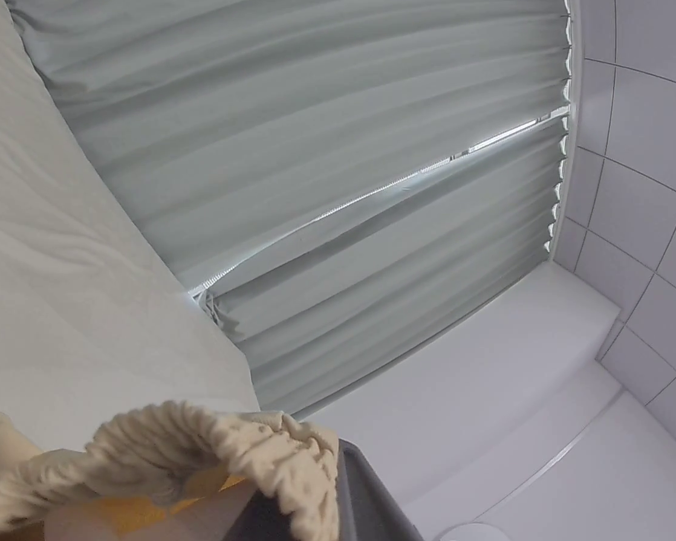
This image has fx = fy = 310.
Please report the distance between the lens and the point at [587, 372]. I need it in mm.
2402 mm
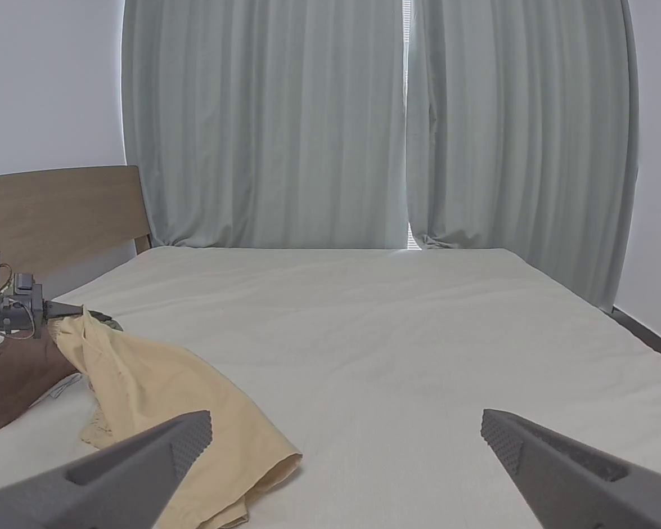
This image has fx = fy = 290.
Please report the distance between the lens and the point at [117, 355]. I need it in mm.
382 mm
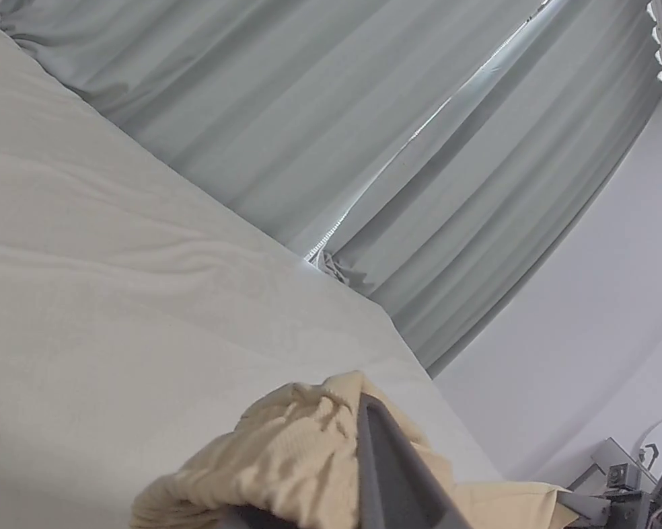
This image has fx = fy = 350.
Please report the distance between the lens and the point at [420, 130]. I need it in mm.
1300 mm
